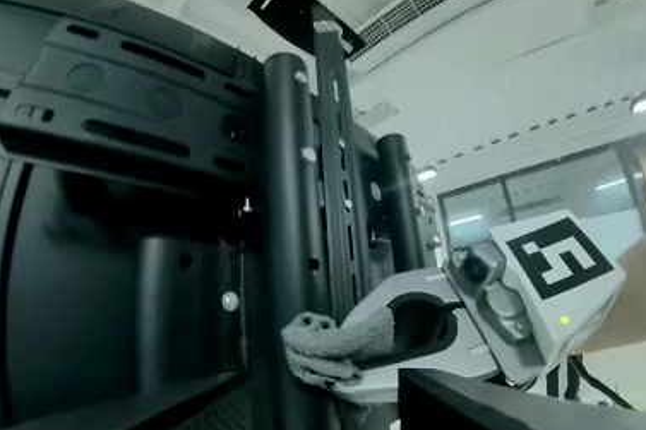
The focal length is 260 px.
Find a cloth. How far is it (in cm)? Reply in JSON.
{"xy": [324, 352], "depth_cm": 13.2}
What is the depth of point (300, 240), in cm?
19.1
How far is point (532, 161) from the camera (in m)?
2.811
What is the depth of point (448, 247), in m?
3.690
